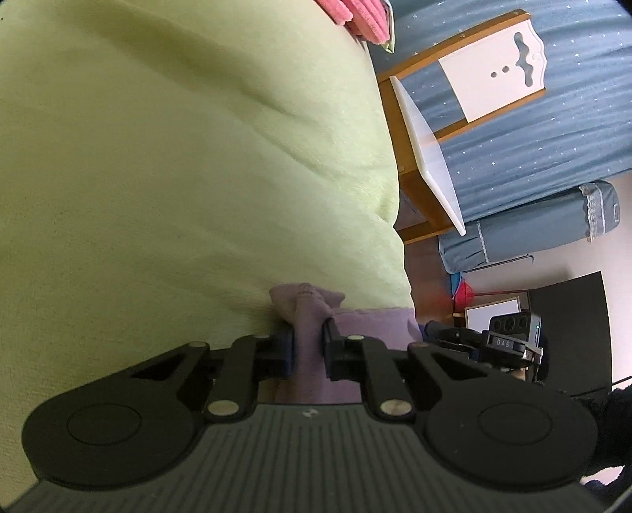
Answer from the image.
Operator: What's the depth of the point at column 288, row 351 in this frame? A rough figure will do.
Robot: Approx. 10 cm.
Operator: So how far away from us is the point at column 333, row 105 in this picture? A rough figure will do.
Robot: Approx. 30 cm.
Operator: Depth check: which is nearer the camera, the point at column 355, row 369 or the point at column 305, row 240?
Robot: The point at column 355, row 369.
Operator: From where this photo was taken, how far away is the point at column 265, row 90? A rough figure will do.
Robot: Approx. 21 cm.
